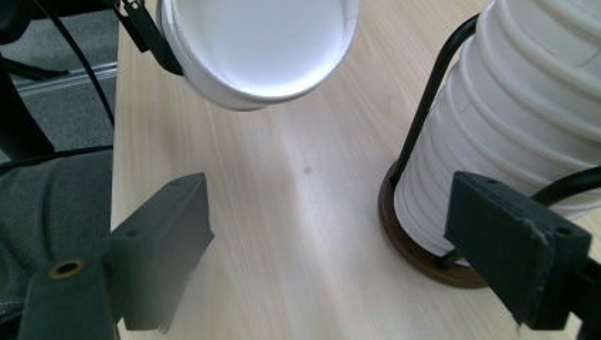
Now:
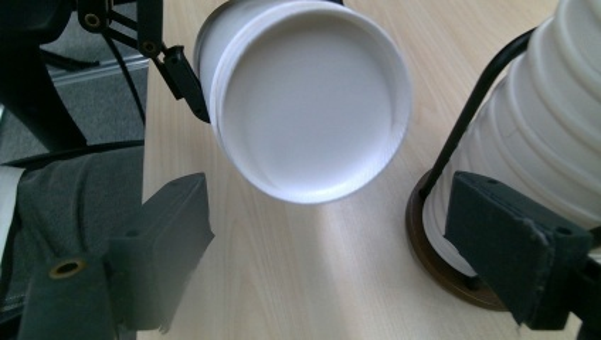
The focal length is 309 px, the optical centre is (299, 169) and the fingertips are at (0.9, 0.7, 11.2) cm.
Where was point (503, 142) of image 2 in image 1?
[460, 116]
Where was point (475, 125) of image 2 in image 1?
[435, 106]
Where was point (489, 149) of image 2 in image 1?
[448, 125]
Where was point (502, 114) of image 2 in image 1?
[457, 91]
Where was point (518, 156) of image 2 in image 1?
[472, 128]
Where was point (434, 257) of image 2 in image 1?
[405, 239]
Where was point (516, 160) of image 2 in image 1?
[472, 133]
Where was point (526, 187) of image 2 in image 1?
[483, 158]
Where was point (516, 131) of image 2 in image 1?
[470, 104]
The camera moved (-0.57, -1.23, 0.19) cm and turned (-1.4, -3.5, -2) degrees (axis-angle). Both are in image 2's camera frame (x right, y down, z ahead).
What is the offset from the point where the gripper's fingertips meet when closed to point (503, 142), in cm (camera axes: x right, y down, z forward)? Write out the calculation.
Match in image 1: (460, 116)
Lens distortion: small
With the camera's turn undone = (460, 116) rotated by (1.4, 3.5, 2) degrees = (488, 112)
Shift in y = 112 - 142 = -30 px
Pixels from centre = 112 - 169 = -57 px
Depth = (focal length · move down - pixels from centre · move ahead) / shift = (309 · (-1.23) - (-57) · 0.19) / (-30) = (-380.07 - (-10.83)) / (-30) = -369.24 / (-30) = 12.3 cm
Right of the camera = (x - centre x) · depth / focal length = (503 - 299) · 12.3 / 309 = 8.1 cm
Down from the camera = (y - centre y) · depth / focal length = (142 - 169) · 12.3 / 309 = -1.1 cm
Offset = (right, down, depth) - fingertips = (8.1, -1.1, 12.3) - (0.9, 0.7, 11.2) = (7.2, -1.8, 1.1) cm
Between the fingers? no
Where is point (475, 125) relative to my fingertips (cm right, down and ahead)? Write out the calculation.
Match in image 1: (435, 106)
Lens distortion: small
With the camera's turn undone = (435, 106) rotated by (1.4, 3.5, 2) degrees = (461, 101)
Shift in y = 101 - 125 = -24 px
Pixels from centre = 101 - 169 = -68 px
Depth = (focal length · move down - pixels from centre · move ahead) / shift = (309 · (-1.23) - (-68) · 0.19) / (-24) = (-380.07 - (-12.92)) / (-24) = -367.15 / (-24) = 15.3 cm
Right of the camera = (x - centre x) · depth / focal length = (475 - 299) · 15.3 / 309 = 8.7 cm
Down from the camera = (y - centre y) · depth / focal length = (125 - 169) · 15.3 / 309 = -2.2 cm
Offset = (right, down, depth) - fingertips = (8.7, -2.2, 15.3) - (0.9, 0.7, 11.2) = (7.8, -2.9, 4.1) cm
Between the fingers? no
